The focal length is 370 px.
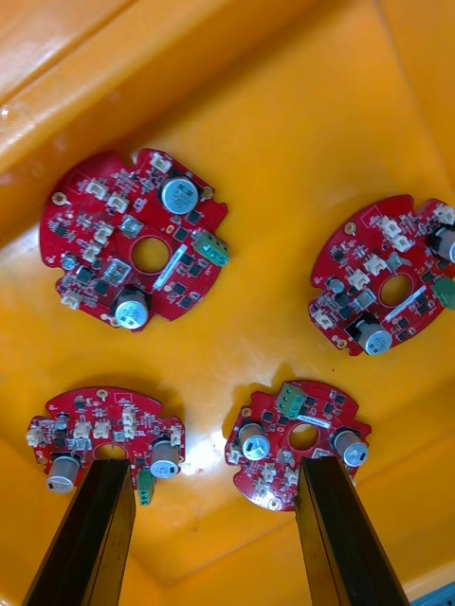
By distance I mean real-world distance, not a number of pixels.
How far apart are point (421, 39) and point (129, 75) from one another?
0.432ft

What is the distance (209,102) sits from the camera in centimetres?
17.6

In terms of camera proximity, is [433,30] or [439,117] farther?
[439,117]

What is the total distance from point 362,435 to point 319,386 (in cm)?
4.9

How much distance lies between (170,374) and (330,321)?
9.8 cm

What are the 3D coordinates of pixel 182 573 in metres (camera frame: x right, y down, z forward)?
(-0.027, 0.212, 0.279)

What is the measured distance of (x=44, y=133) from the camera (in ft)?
0.391

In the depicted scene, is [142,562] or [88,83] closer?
[88,83]

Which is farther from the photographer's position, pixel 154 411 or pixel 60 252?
pixel 154 411

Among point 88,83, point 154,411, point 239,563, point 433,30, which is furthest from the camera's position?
point 239,563

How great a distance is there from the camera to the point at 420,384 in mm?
238

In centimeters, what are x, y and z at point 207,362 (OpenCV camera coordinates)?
(-0.7, 4.1, 22.2)

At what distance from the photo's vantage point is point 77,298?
188 mm

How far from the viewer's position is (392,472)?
25.7 cm

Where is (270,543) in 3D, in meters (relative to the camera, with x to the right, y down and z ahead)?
(0.038, 0.181, 0.267)

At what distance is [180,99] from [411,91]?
113mm

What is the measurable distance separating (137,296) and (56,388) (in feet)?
0.281

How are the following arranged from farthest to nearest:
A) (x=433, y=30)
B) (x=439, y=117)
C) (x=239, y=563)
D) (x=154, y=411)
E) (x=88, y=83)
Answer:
(x=239, y=563)
(x=154, y=411)
(x=439, y=117)
(x=433, y=30)
(x=88, y=83)

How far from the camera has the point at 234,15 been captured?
124mm

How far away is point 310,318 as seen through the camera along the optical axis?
0.673ft

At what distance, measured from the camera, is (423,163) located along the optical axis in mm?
192

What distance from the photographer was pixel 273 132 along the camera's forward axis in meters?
0.182

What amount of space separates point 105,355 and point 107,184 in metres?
0.098
